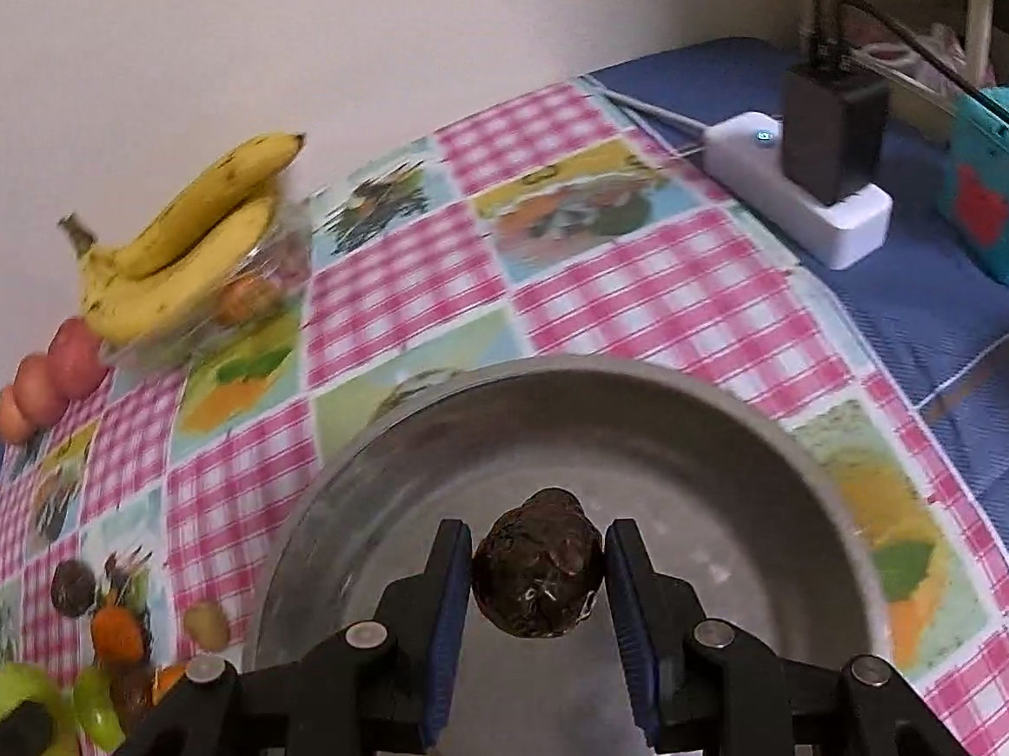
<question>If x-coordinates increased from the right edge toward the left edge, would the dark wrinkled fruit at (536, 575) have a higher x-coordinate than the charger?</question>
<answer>Yes</answer>
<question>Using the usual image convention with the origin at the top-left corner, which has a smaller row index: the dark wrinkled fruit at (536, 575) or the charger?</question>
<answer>The charger</answer>
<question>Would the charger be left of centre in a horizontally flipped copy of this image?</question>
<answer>Yes</answer>
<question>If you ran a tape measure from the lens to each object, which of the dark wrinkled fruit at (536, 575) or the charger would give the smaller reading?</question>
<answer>The dark wrinkled fruit</answer>
